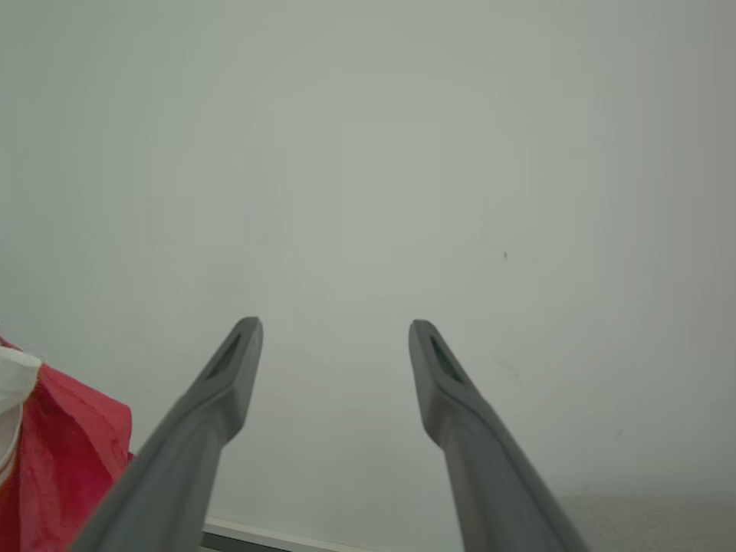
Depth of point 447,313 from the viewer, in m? Maybe 0.549 m.
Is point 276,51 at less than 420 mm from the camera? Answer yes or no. No.
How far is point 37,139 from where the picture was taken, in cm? The depth is 62.3 cm.
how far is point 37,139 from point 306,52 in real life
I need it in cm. That's roughly 51.0 cm.
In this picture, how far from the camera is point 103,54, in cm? Point 103,54 sits about 58.0 cm away.
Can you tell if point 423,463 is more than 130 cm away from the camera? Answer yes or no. No.
